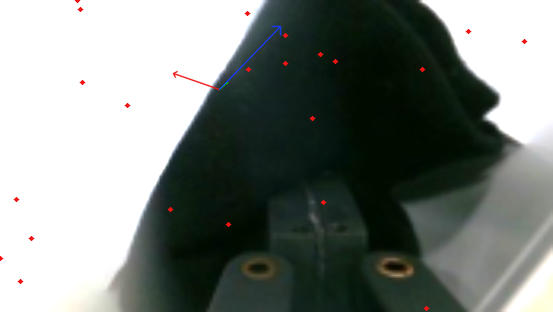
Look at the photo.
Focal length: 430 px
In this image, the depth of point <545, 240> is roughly 74 millimetres.
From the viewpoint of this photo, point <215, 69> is 138 millimetres away.
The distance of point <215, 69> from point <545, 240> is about 101 millimetres.
